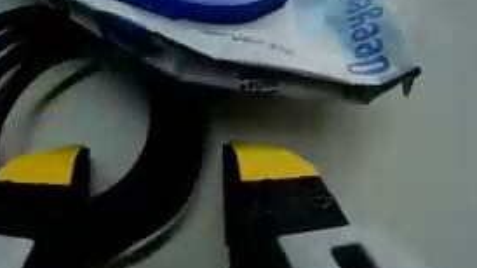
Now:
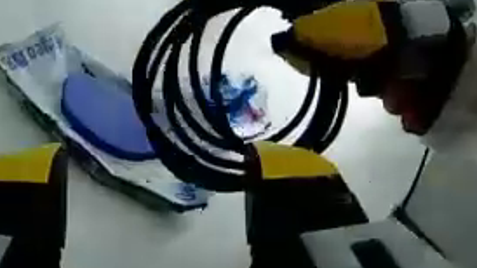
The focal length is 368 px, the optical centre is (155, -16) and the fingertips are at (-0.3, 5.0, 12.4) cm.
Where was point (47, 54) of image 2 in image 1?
out of view
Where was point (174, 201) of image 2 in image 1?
[352, 80]
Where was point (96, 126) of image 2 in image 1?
out of view
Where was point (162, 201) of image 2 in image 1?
[330, 87]
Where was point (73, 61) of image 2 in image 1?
out of view
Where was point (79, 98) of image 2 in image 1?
out of view
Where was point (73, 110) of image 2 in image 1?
out of view
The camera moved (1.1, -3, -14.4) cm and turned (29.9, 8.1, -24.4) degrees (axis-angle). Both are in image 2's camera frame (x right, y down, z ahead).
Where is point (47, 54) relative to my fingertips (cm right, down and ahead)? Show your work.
Match in image 1: out of view, so can't triangulate
Estimated depth: about 32.7 cm
Right of the camera: about -10.0 cm
Down from the camera: about 6.6 cm
Offset = (right, down, depth) - fingertips = (-10.0, 6.6, 32.7) - (-0.3, 5.0, 12.4) = (-9.7, 1.6, 20.3) cm
Between the fingers? no
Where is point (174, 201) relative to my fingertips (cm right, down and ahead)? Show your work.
Match in image 1: (352, 80)
Lens distortion: significant, but it mostly cancels in the depth
With the camera's turn undone = (352, 80) rotated by (-29.9, -8.1, 24.4) degrees = (231, 425)
Disparity in y = 425 - 201 = 224 px
Pixels from centre = 425 - (-16) = 441 px
Depth = (focal length * move down - pixels from centre * move ahead) / disparity = (368 * (-3) - 441 * (-14.4)) / 224 = (-1104 - (-6350.4)) / 224 = 5246.4 / 224 = 23.4 cm
Right of the camera: about 1.4 cm
Down from the camera: about 15.8 cm
Offset = (right, down, depth) - fingertips = (1.4, 15.8, 23.4) - (-0.3, 5.0, 12.4) = (1.7, 10.8, 11.0) cm
Between the fingers? no
